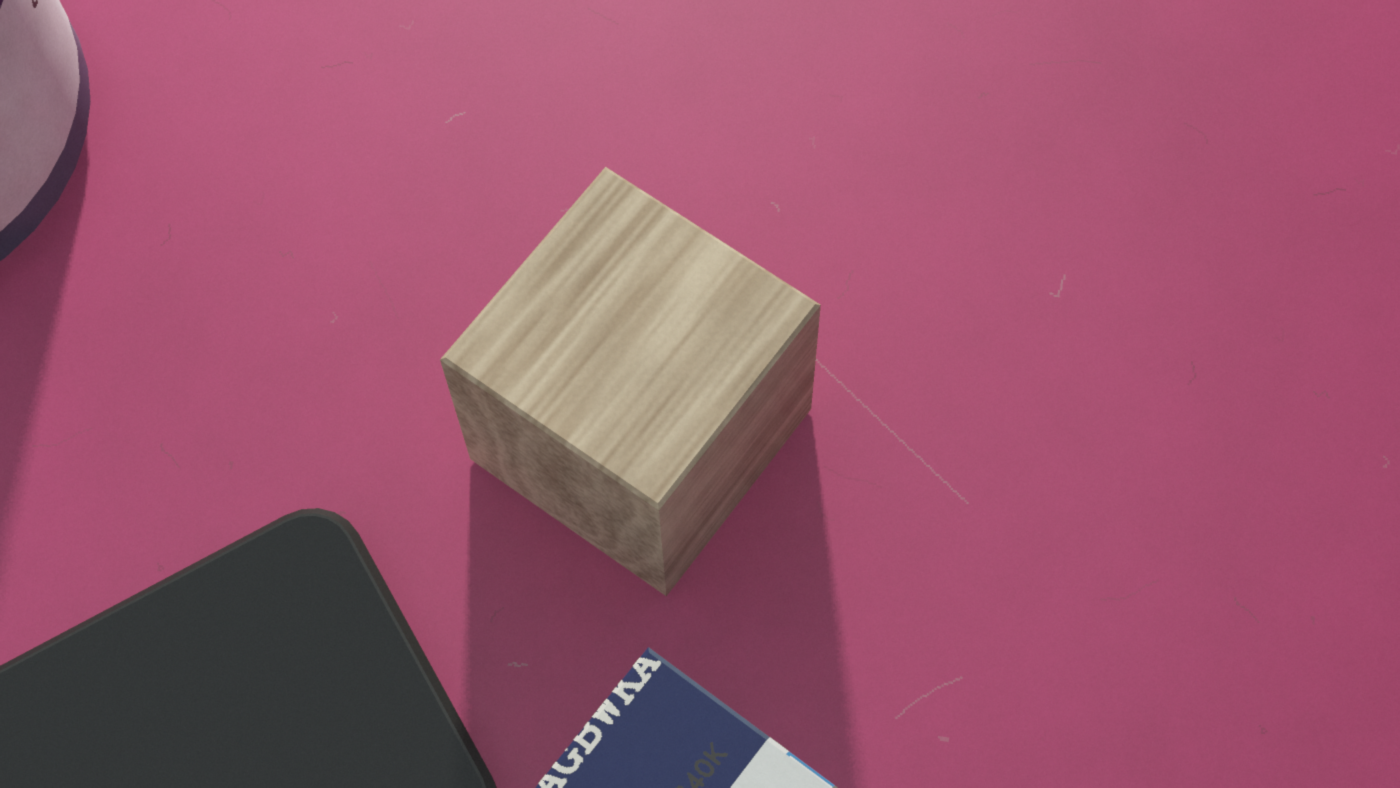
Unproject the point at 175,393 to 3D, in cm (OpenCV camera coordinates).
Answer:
(-9.5, 0.0, 37.5)

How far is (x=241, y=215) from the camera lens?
390mm

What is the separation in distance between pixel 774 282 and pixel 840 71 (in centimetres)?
8.2

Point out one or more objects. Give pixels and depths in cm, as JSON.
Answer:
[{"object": "cube", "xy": [634, 378], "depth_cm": 32.8}]

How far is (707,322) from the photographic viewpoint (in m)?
0.331

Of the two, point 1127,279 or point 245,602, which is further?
point 1127,279

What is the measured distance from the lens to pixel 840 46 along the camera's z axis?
40.3cm

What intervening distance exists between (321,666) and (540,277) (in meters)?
0.075

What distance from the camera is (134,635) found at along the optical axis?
34.8 cm

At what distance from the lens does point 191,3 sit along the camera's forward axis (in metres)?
0.409

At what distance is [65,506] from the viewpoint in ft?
1.204

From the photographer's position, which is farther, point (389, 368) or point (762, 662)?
point (389, 368)

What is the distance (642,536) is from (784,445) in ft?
0.141

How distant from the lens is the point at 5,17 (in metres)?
0.348

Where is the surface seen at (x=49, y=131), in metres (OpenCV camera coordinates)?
(-0.117, -0.047, 0.374)

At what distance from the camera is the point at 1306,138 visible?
15.51 inches

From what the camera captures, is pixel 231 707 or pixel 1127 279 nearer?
pixel 231 707

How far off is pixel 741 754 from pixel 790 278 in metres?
0.106
